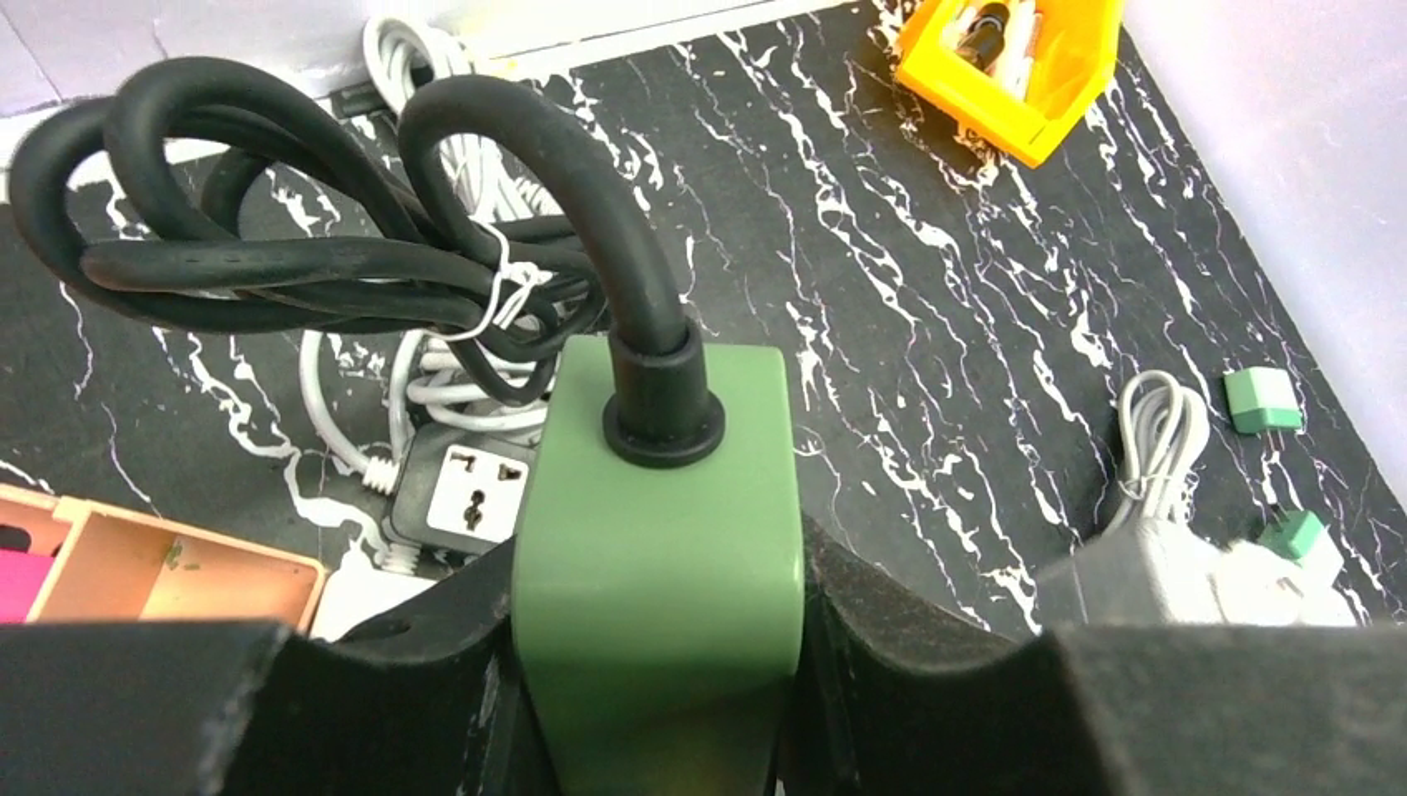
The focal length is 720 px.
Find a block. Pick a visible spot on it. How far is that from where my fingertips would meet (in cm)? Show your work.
Where the fingertips would meet: at (679, 490), depth ≈ 14.9 cm
Block: at (1263, 402), depth ≈ 51.9 cm
Ahead = object depth - fingertip depth = 51.9 - 14.9 = 37.0 cm
Right of the fingertips ≈ 42.2 cm
Down from the fingertips ≈ -2.0 cm
Straight-line distance = √(ahead² + right² + down²) = √(37.0² + 42.2² + (-2.0)²) = 56.2 cm
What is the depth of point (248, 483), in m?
0.300
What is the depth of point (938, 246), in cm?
47.3
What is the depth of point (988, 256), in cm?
48.8
